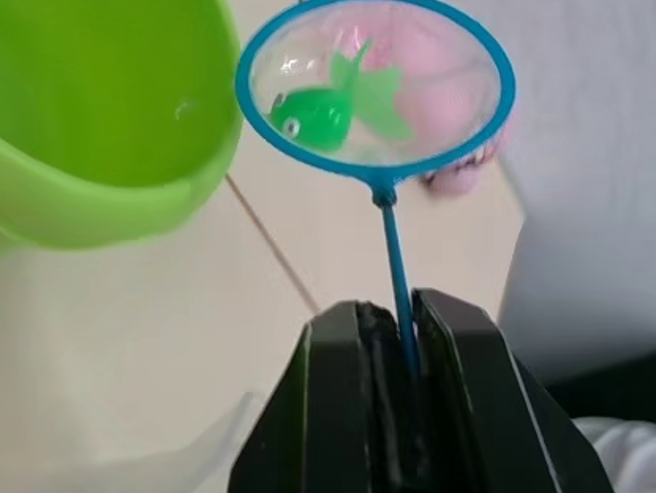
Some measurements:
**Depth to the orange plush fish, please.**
Not visible

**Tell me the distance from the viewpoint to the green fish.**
175 mm

